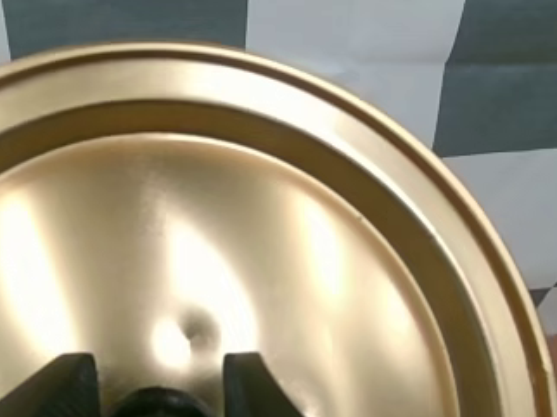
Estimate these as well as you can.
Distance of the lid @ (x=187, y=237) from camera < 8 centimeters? no
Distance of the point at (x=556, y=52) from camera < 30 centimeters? no
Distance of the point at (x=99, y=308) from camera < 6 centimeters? no
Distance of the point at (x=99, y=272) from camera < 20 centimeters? yes
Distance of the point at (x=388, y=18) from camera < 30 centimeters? no
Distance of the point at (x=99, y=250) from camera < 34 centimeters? yes
